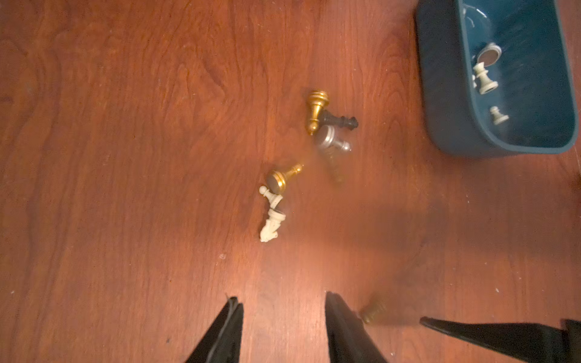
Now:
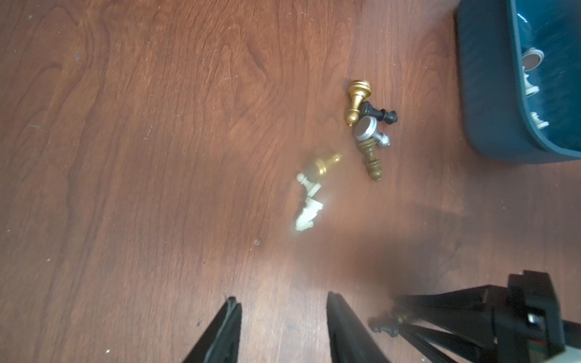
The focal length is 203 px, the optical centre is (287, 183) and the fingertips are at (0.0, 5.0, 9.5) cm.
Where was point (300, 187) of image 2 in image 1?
[263, 199]
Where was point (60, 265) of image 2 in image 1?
[25, 296]
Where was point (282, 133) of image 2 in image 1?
[243, 147]
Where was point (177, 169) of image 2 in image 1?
[138, 192]
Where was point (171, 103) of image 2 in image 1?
[128, 126]
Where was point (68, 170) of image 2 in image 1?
[27, 202]
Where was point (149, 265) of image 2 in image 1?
[115, 288]
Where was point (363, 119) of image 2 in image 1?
[323, 128]
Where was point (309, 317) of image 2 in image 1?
[277, 324]
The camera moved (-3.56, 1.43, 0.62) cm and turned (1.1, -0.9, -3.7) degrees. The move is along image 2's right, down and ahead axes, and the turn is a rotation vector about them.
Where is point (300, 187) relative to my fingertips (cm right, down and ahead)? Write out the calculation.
Match in image 1: (263, 199)
Lens distortion: small
Corrected for the turn = (263, 199) rotated by (-1.1, 0.9, 3.7) degrees = (265, 201)
Disparity in x = 265 − 300 = -35 px
Pixels from centre = 265 − 287 = -22 px
Depth = (focal length × move right − pixels from centre × move ahead) / disparity = (203 × (-3.56) − (-22) × 0.62) / (-35) = (-722.68 − (-13.64)) / (-35) = -709.04 / (-35) = 20.3 cm
Right of the camera = (x − centre x) × depth / focal length = (300 − 287) × 20.3 / 203 = 1.3 cm
Down from the camera = (y − centre y) × depth / focal length = (187 − 183) × 20.3 / 203 = 0.4 cm
Offset = (right, down, depth) − fingertips = (1.3, 0.4, 20.3) − (0.0, 5.0, 9.5) = (1.3, -4.6, 10.8) cm
Would closing now pinch that exact spot? no
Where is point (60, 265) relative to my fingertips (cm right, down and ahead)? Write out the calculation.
Match in image 1: (25, 296)
Lens distortion: small
Corrected for the turn = (25, 296) rotated by (-1.1, 0.9, 3.7) degrees = (24, 282)
Disparity in x = 24 − 60 = -36 px
Pixels from centre = 24 − 287 = -263 px
Depth = (focal length × move right − pixels from centre × move ahead) / disparity = (203 × (-3.56) − (-263) × 0.62) / (-36) = (-722.68 − (-163.06)) / (-36) = -559.62 / (-36) = 15.5 cm
Right of the camera ≈ -17.4 cm
Down from the camera ≈ 5.9 cm
Offset = (right, down, depth) − fingertips = (-17.4, 5.9, 15.5) − (0.0, 5.0, 9.5) = (-17.4, 0.9, 6.0) cm
Would closing now pinch that exact spot? no
